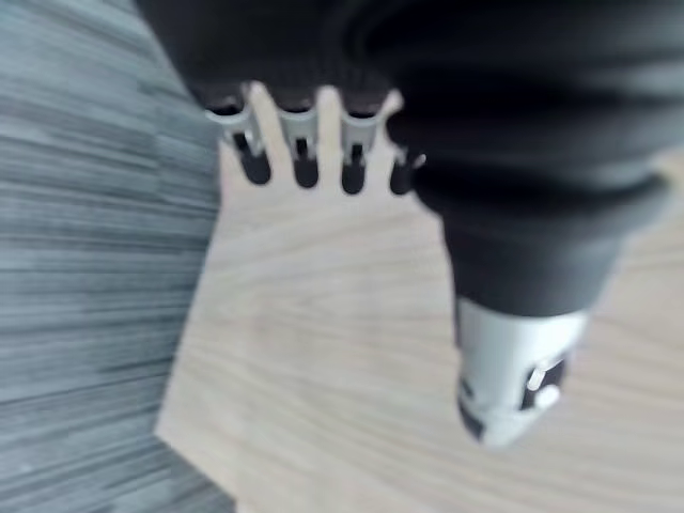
### What's the distance to the carpet at column 87, row 215 from the camera position?
51 cm

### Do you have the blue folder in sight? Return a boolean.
false

### Need to know if the spot at pixel column 433, row 237 is further from the camera than the spot at pixel column 537, row 27. Return a boolean.
true

### Depth of the spot at pixel column 510, row 121 from the viewer?
5 cm

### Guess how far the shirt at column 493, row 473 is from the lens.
not in frame

